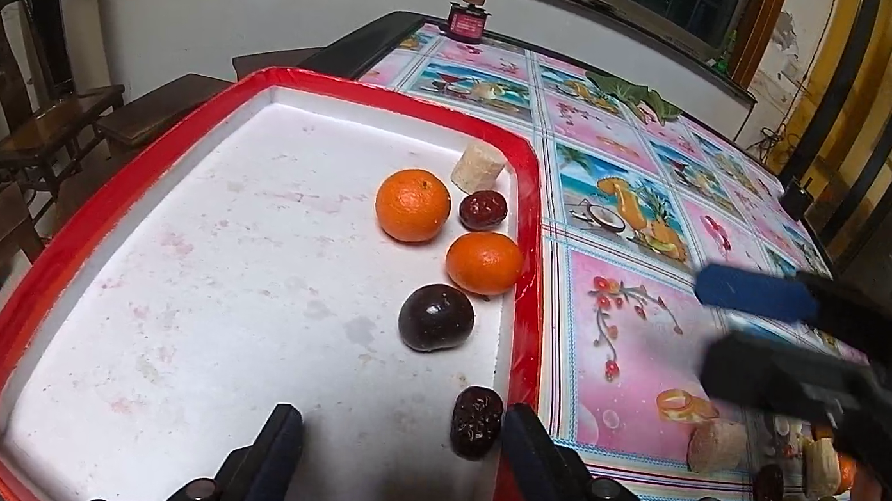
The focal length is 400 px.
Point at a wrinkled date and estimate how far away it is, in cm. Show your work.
Position in the image: (474, 423)
Edge pixels: (469, 460), (482, 386)
Apparent size = √((482 − 469)² + (460 − 386)²) = 75 px
Physical size ≈ 2.7 cm
Distance from the camera = focal length × physical size ÷ apparent size = 400 × 2.7 ÷ 75 = 14.4 cm
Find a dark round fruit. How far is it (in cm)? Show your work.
Position in the image: (435, 315)
Edge pixels: (397, 322), (474, 313)
Apparent size = √((474 − 397)² + (322 − 313)²) = 78 px
Physical size ≈ 3.0 cm
Distance from the camera = focal length × physical size ÷ apparent size = 400 × 3.0 ÷ 78 = 15.4 cm
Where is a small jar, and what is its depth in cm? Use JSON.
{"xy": [469, 21], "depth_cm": 48.1}
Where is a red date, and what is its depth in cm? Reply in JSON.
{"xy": [484, 208], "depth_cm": 20.5}
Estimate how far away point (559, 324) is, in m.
0.19
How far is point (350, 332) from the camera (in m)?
0.16
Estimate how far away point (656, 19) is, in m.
0.91
